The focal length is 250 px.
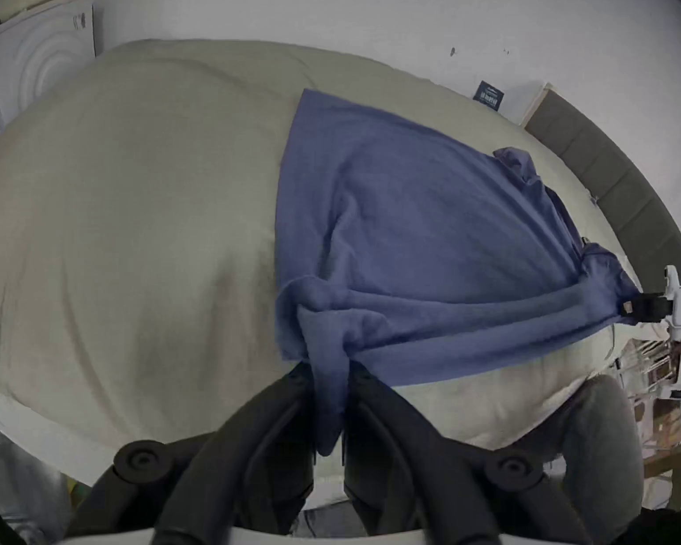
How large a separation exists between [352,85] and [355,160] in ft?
1.125

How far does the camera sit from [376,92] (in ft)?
1.500

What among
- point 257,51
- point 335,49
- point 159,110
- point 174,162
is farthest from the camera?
point 335,49

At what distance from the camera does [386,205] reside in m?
0.238

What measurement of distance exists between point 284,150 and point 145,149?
0.529ft

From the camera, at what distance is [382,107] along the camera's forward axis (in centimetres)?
40.4

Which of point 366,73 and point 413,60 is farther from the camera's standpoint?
point 413,60

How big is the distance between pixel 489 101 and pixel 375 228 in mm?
1346

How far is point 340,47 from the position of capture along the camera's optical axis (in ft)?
2.428

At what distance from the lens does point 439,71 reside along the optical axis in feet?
2.765

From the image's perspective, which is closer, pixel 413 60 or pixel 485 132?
pixel 485 132

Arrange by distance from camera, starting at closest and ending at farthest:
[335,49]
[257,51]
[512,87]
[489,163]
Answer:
[489,163], [257,51], [335,49], [512,87]

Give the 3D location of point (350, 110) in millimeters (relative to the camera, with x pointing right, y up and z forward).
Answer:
(17, 244, 327)

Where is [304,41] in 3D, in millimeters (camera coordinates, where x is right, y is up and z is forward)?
(-135, 907, 701)

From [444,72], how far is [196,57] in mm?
1031

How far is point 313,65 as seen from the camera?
488 millimetres

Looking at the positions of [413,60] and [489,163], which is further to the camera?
[413,60]

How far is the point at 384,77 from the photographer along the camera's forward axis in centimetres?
59.9

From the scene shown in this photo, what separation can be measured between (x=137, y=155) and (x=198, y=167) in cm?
8.2

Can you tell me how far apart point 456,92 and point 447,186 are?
1.087 metres

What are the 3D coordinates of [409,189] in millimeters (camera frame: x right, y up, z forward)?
(77, 92, 262)

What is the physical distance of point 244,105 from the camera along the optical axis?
0.284m

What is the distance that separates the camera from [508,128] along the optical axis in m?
0.762
